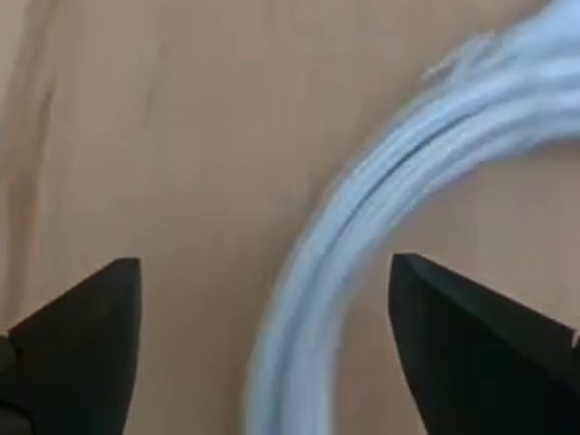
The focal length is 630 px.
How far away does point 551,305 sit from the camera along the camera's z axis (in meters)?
0.144

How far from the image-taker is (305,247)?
0.124 metres

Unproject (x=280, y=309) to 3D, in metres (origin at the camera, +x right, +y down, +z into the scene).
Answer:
(-0.002, 0.017, 0.123)

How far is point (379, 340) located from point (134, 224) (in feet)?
0.190

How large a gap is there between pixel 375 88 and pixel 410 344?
0.065 metres

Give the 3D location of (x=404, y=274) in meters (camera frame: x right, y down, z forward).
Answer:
(0.018, 0.009, 0.104)

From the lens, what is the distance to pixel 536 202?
0.478 ft

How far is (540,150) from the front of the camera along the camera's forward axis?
147 mm

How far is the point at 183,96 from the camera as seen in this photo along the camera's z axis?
0.456 ft

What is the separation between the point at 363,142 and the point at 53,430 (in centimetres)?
9.8

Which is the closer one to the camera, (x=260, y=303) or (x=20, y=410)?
(x=20, y=410)

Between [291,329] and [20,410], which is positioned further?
[291,329]

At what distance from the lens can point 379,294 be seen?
0.140m

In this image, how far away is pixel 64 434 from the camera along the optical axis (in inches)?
2.57

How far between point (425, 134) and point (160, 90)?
0.191 ft

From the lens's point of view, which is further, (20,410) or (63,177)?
(63,177)

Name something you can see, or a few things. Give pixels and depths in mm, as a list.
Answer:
- white coil (551, 152): 147 mm

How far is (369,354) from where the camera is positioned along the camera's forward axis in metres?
0.139
